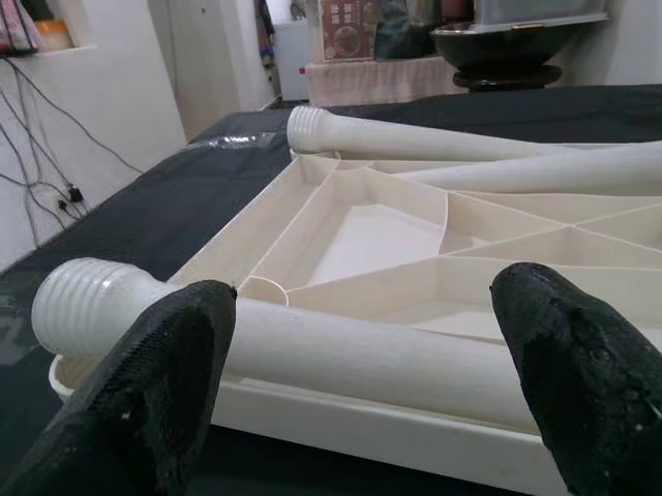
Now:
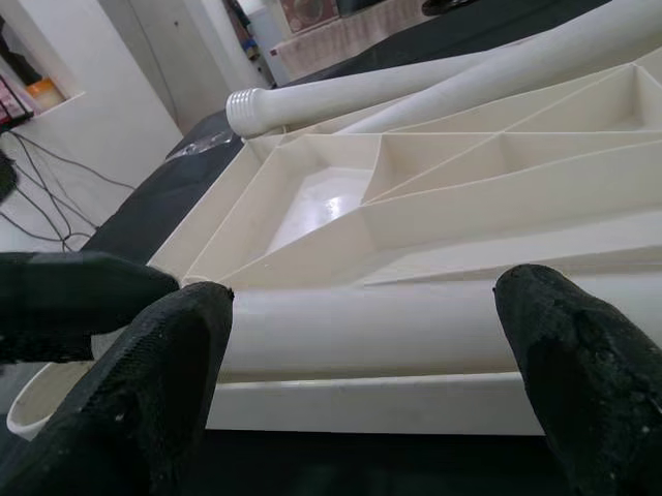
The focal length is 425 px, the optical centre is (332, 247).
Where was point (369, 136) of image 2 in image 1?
[434, 190]
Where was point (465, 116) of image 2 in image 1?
[528, 199]
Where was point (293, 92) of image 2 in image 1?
[355, 124]
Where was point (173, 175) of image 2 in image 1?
[199, 161]
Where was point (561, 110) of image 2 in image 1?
[620, 220]
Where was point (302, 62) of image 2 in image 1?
[326, 88]
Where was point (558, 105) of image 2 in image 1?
[618, 216]
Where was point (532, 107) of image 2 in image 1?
[588, 209]
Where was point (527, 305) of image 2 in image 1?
on the gripper
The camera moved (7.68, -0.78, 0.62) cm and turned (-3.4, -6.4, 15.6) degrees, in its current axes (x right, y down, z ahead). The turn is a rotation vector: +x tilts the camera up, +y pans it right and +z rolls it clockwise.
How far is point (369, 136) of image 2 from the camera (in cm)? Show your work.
In image 1: (434, 190)
Lens distortion: small
Corrected for the turn = (434, 190) rotated by (3.4, 6.4, -15.6) degrees = (463, 129)
Disparity in x = 463 - 369 = 94 px
Pixels from centre = 463 - 332 = 131 px
Depth = (focal length * move right - pixels from centre * move ahead) / disparity = (425 * 7.68 - 131 * 0.62) / 94 = (3264 - 81.22) / 94 = 3182.78 / 94 = 33.9 cm
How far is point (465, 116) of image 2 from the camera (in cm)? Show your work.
In image 1: (528, 199)
Lens distortion: small
Corrected for the turn = (528, 199) rotated by (3.4, 6.4, -15.6) degrees = (566, 108)
Disparity in x = 566 - 465 = 101 px
Pixels from centre = 566 - 332 = 234 px
Depth = (focal length * move right - pixels from centre * move ahead) / disparity = (425 * 7.68 - 234 * 0.62) / 101 = (3264 - 145.08) / 101 = 3118.92 / 101 = 30.9 cm
